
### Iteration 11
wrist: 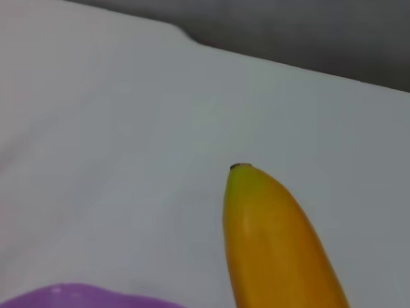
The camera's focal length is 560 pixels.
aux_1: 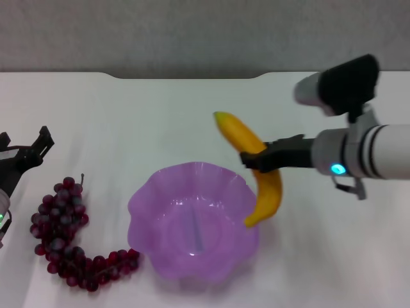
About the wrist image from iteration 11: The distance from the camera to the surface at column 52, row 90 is 57.5 centimeters.
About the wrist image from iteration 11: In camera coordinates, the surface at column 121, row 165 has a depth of 47.7 centimeters.

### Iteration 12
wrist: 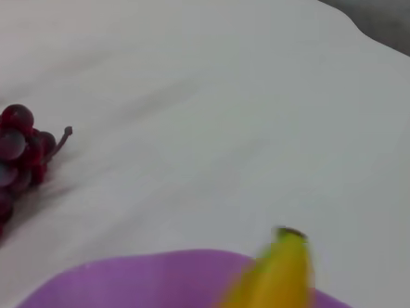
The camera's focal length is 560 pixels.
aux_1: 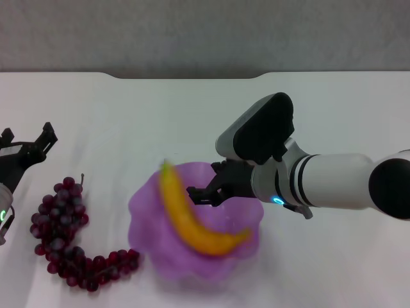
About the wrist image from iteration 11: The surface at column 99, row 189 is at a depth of 45.7 centimeters.
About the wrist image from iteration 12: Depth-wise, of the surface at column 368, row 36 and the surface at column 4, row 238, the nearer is the surface at column 4, row 238.
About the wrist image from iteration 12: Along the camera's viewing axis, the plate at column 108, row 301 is 27.1 centimeters out.
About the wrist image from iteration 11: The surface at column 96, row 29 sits 66.6 centimeters from the camera.
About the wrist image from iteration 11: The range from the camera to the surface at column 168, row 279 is 38.4 centimeters.
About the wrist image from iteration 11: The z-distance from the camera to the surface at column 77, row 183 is 46.5 centimeters.
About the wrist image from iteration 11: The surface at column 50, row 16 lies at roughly 70.6 centimeters from the camera.
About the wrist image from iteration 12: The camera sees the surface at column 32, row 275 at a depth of 32.6 centimeters.
